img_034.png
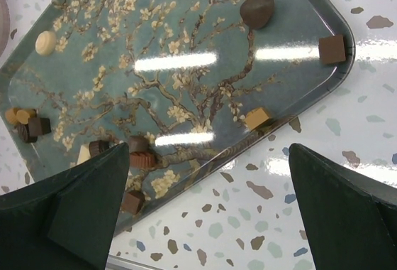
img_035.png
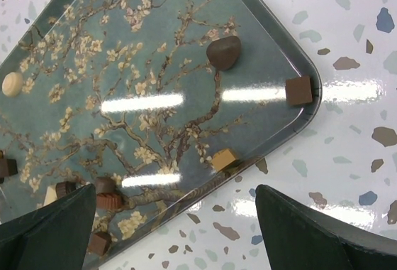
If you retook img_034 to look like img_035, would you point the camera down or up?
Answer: up
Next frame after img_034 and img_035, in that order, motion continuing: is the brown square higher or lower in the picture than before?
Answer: lower
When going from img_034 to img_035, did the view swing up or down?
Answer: up
